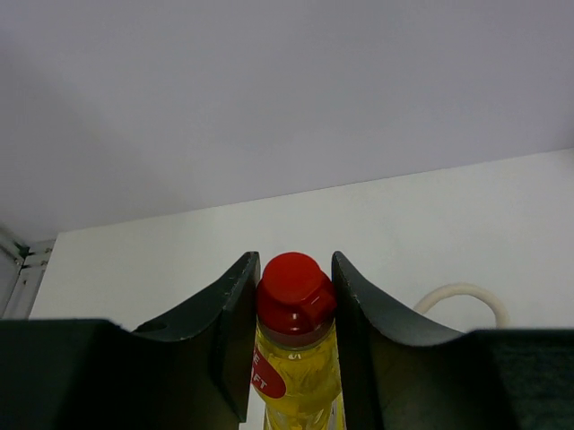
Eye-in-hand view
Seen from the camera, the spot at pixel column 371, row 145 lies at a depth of 65.1 centimetres.
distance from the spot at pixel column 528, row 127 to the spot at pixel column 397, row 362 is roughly 79.8 centimetres
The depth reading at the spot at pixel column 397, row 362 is 5.1 centimetres.
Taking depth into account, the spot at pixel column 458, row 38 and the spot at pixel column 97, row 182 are 63.5 centimetres apart.
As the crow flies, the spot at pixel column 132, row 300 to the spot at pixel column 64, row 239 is 22.4 centimetres.
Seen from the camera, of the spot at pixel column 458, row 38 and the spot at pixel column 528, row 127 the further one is the spot at pixel column 528, row 127.
